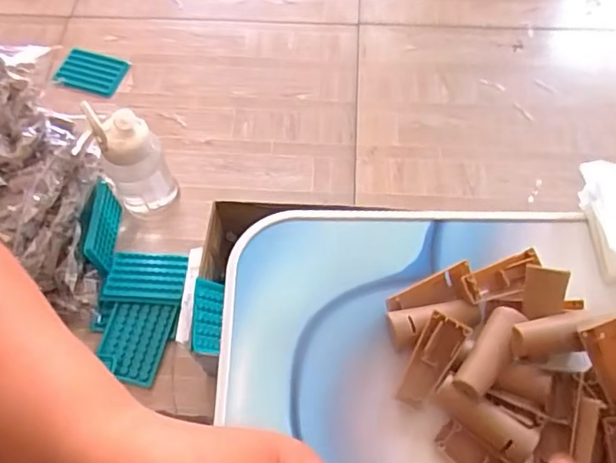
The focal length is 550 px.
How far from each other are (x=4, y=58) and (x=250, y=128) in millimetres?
416

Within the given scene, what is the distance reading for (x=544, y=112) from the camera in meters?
1.034

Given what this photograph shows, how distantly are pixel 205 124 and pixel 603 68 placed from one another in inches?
30.36

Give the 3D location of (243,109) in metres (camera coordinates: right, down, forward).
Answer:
(-0.121, -0.229, 1.042)

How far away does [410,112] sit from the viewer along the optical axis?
102.8cm

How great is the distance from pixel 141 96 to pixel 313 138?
0.337 m

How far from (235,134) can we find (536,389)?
2.665 feet

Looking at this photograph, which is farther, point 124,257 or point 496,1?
point 496,1

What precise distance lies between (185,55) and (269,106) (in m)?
0.211

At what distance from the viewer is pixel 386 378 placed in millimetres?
283

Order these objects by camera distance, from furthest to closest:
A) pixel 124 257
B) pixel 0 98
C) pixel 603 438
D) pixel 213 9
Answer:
1. pixel 213 9
2. pixel 124 257
3. pixel 0 98
4. pixel 603 438

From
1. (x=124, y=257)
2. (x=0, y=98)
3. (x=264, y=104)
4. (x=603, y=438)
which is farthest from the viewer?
(x=264, y=104)

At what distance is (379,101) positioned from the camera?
104.9 cm

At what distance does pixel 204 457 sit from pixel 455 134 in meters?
0.889

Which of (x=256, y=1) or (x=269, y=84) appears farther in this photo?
(x=256, y=1)

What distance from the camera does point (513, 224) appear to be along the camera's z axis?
0.327m

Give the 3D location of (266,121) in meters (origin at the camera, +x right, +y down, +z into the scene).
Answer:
(-0.075, -0.202, 1.016)

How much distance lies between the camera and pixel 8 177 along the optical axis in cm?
71.8

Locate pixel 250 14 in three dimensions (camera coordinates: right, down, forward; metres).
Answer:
(-0.119, -0.449, 1.149)

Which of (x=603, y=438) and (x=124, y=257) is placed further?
(x=124, y=257)

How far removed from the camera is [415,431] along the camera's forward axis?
274 millimetres

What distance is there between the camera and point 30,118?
0.743m

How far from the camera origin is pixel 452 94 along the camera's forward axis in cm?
102.9
